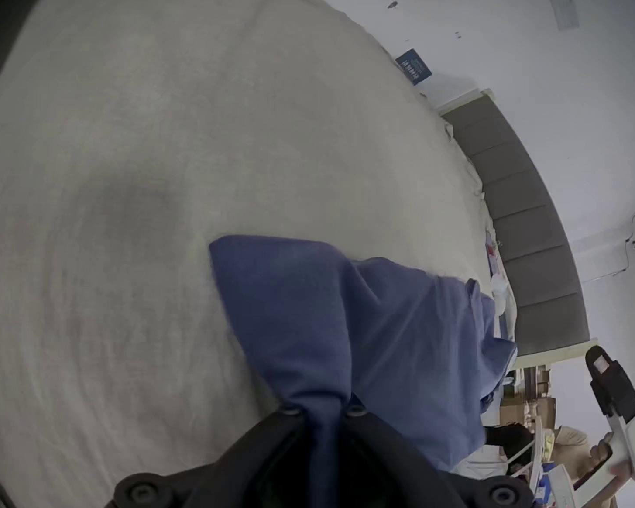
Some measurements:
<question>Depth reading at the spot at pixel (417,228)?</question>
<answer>25.4 cm</answer>
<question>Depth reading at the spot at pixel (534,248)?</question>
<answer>61.6 cm</answer>
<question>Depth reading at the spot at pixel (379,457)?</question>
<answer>5.4 cm</answer>
